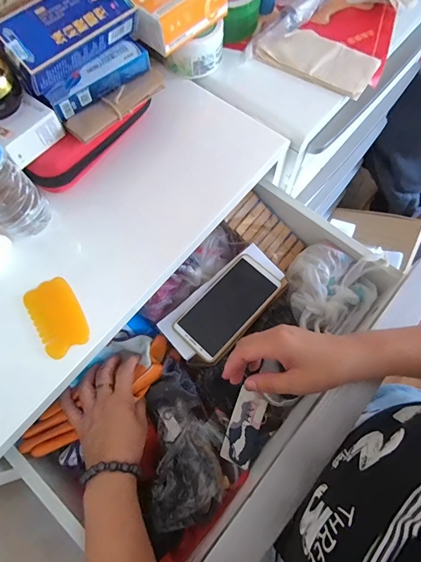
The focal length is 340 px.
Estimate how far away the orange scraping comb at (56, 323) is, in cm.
39.6
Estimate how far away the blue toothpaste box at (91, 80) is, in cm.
42.0
